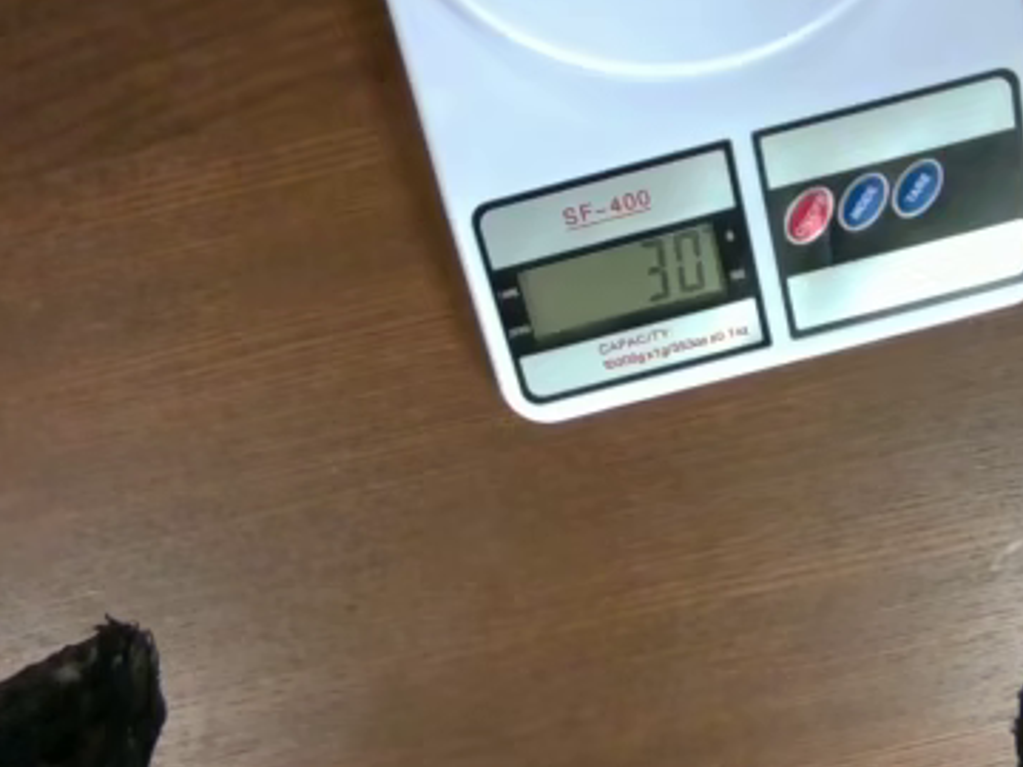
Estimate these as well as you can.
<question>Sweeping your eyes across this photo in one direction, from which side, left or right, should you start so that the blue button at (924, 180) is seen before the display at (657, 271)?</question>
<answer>Right</answer>
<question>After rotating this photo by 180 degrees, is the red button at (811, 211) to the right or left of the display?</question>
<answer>Left</answer>
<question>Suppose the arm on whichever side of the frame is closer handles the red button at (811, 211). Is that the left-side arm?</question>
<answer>No</answer>
